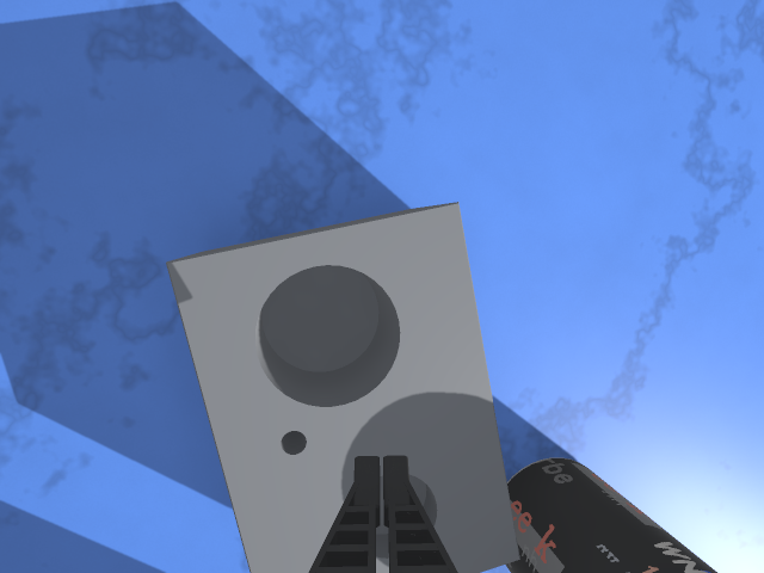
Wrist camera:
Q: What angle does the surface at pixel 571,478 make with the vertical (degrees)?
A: 0
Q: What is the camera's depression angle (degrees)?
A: 77
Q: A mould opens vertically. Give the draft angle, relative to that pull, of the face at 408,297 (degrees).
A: 90
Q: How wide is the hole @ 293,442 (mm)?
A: 8
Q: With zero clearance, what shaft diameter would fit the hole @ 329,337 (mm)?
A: 48
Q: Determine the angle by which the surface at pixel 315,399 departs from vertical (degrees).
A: 0
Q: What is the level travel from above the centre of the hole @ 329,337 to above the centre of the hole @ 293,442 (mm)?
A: 38
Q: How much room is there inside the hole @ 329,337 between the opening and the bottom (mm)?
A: 41
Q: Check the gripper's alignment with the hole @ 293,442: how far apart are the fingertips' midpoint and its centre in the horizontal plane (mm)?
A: 24
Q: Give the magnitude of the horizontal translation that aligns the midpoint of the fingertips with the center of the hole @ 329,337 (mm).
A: 29
